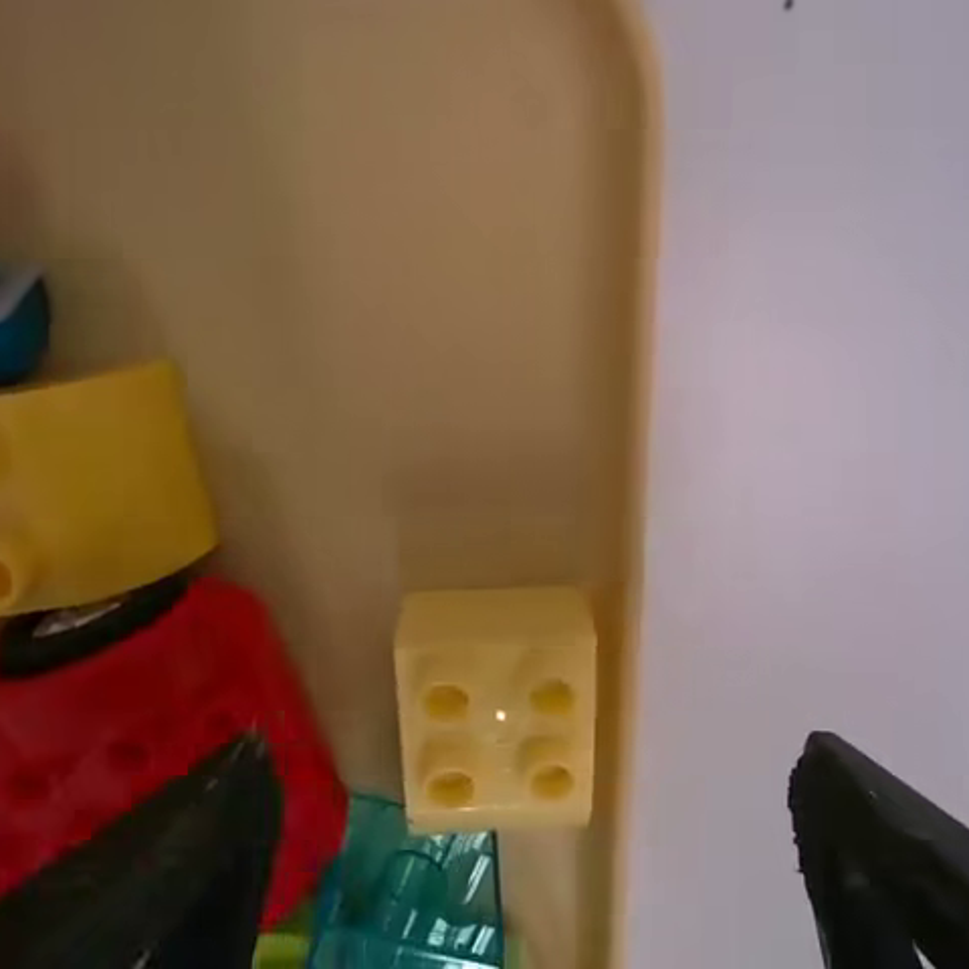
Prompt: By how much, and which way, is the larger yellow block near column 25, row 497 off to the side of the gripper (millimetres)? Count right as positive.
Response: -70

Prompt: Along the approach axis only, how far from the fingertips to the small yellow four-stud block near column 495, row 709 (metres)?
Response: 0.030

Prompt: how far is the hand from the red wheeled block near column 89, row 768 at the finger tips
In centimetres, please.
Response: 6.8

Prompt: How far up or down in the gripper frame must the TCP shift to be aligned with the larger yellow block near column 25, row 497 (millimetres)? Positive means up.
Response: 25

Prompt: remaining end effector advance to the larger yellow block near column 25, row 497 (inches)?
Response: 1.0

